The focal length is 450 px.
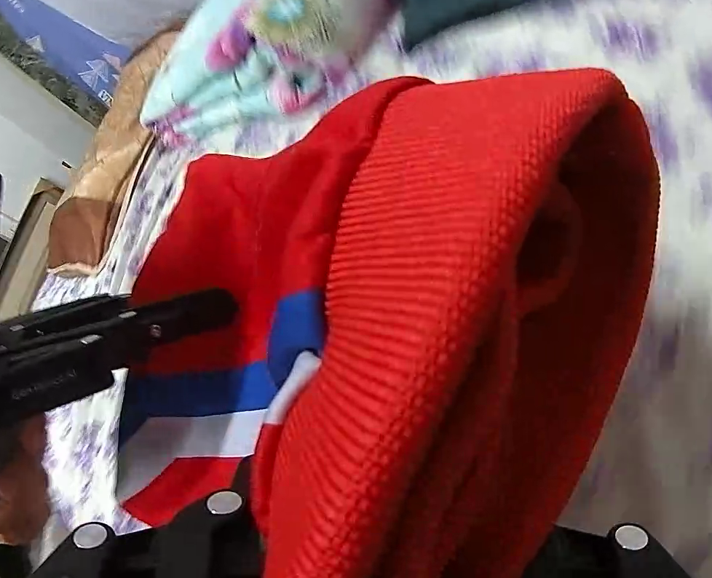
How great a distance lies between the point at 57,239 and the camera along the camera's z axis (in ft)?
2.665

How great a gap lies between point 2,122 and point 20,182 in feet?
0.810

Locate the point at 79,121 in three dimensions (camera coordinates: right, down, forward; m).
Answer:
(-1.075, -0.662, 1.428)

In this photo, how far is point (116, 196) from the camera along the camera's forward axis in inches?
26.96

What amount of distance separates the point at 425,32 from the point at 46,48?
1.498m

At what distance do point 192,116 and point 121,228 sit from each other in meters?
0.235

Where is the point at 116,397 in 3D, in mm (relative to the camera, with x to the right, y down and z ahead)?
(-284, 125, 466)

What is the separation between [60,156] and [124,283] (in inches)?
49.94

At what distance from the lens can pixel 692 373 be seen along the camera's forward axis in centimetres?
15.6

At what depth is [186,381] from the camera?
0.186m

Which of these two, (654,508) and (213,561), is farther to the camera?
(654,508)

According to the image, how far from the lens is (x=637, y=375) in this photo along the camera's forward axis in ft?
0.570

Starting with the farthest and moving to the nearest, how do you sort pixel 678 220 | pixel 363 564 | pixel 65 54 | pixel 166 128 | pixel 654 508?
pixel 65 54 > pixel 166 128 > pixel 678 220 > pixel 654 508 > pixel 363 564

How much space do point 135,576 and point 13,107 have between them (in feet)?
6.023

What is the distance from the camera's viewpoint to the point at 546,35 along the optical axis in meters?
0.296

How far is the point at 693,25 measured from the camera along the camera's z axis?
0.213 m

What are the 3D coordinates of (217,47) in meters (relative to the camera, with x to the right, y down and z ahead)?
(-0.161, -0.283, 0.453)

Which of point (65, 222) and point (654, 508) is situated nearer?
point (654, 508)

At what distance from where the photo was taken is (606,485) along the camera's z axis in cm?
16.1

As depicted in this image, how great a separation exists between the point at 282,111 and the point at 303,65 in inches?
2.87

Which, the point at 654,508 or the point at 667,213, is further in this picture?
the point at 667,213

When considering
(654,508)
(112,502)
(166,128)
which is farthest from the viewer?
(166,128)

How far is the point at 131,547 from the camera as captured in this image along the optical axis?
2.69 inches
